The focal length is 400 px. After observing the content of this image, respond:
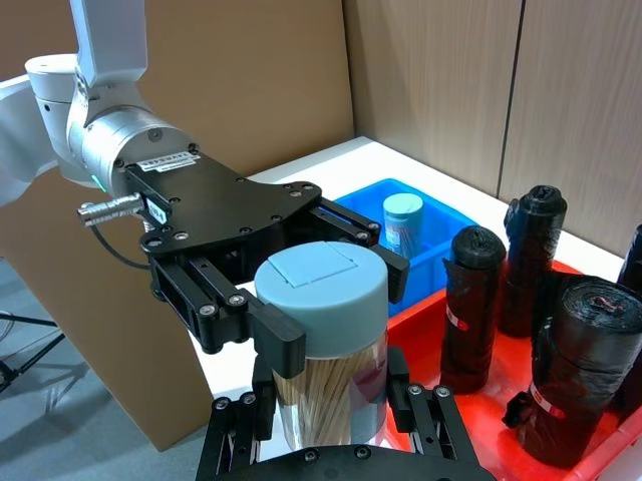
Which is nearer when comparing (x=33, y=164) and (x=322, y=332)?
(x=322, y=332)

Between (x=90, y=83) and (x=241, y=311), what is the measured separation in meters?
0.172

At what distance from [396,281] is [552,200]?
23.2cm

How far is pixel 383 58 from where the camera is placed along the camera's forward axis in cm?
73.1

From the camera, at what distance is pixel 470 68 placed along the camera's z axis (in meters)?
0.571

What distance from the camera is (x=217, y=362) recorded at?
44.0cm

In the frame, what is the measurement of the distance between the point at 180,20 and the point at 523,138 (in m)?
0.563

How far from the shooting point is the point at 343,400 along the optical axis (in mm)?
137

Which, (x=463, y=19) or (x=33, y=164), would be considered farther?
(x=463, y=19)

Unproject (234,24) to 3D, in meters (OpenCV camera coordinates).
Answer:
(-0.148, -0.378, 0.682)

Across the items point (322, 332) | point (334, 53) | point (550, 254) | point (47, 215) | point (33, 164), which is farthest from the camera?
point (334, 53)

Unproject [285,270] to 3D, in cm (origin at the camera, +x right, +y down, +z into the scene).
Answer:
(-1.2, 1.0, 13.8)

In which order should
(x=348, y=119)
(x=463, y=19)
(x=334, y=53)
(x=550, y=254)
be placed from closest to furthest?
1. (x=550, y=254)
2. (x=463, y=19)
3. (x=334, y=53)
4. (x=348, y=119)

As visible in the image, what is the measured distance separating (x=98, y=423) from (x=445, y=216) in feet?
3.807

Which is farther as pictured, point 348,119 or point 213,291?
point 348,119

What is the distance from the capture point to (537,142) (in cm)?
52.6

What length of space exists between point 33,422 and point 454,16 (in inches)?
59.01

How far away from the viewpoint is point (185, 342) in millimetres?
912

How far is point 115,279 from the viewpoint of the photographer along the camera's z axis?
761mm

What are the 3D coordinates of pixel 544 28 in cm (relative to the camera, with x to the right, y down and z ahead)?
(26.4, -25.0, 46.0)

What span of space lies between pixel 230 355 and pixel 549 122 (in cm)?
48.6

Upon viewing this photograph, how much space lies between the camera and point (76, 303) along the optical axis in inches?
29.23

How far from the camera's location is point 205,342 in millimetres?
133
